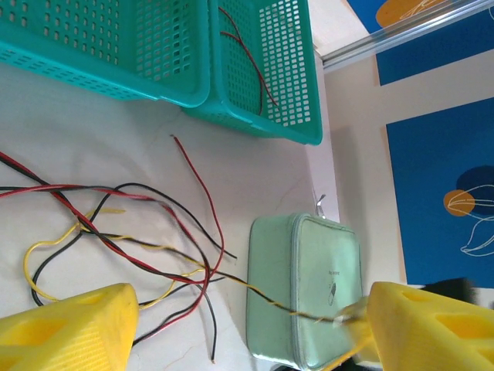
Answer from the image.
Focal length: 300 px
Specify the displacement of the fingertips to the teal basket near (122, 49), resolved along the gripper's left-right, up-down and forward-back axes. Use millimeters.
152 left; 62 up; 321 forward
Is the green pouch right of the gripper or left of it?
right
How far ahead of the fingertips is the green pouch, measured along the gripper's pointing direction, in millimeters? Just the number.
286
